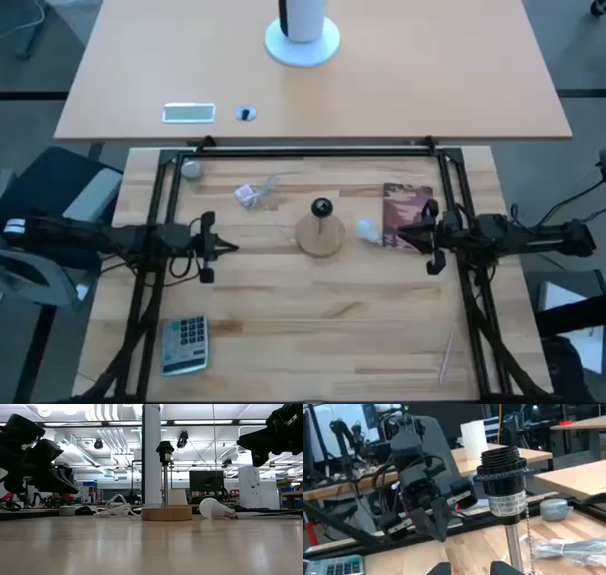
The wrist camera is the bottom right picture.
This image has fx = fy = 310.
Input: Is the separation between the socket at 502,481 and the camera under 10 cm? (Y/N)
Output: N
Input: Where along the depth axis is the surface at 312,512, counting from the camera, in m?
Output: 0.706
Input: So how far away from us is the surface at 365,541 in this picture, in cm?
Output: 72.9
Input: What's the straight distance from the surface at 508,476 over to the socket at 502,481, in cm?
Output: 0.8
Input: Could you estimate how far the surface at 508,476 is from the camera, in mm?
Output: 269
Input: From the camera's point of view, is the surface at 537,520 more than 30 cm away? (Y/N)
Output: Y
